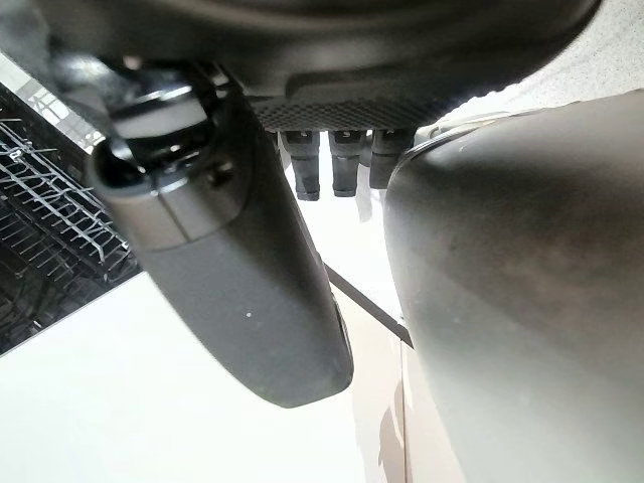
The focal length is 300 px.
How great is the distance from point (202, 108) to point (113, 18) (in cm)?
1.5

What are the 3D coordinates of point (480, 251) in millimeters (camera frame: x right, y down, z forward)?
(35, 0, 68)

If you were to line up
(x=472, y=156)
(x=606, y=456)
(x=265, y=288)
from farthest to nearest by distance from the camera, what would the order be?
1. (x=472, y=156)
2. (x=265, y=288)
3. (x=606, y=456)

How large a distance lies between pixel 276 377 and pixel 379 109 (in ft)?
0.241

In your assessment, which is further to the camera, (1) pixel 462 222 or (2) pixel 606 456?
(1) pixel 462 222

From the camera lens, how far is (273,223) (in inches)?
2.39

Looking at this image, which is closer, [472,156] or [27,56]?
[27,56]

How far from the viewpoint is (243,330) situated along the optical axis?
69 mm

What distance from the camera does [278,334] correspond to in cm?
7.3

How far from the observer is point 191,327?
67 mm

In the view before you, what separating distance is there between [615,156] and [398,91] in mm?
40

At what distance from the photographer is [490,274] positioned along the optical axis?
6.3 centimetres

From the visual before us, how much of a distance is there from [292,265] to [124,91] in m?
0.041

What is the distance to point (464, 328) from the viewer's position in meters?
0.065

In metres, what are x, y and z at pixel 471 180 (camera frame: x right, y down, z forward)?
(0.041, -0.019, 0.083)

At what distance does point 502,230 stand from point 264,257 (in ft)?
0.165

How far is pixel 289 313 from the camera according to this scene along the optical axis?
71 millimetres

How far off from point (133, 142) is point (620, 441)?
0.082 meters

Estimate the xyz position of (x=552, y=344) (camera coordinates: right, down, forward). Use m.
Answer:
(0.036, 0.014, 0.048)

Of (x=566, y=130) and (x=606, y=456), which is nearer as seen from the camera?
(x=606, y=456)

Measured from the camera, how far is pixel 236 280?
0.201 feet

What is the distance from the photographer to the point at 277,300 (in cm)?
6.8

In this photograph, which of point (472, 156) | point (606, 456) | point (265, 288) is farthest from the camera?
point (472, 156)
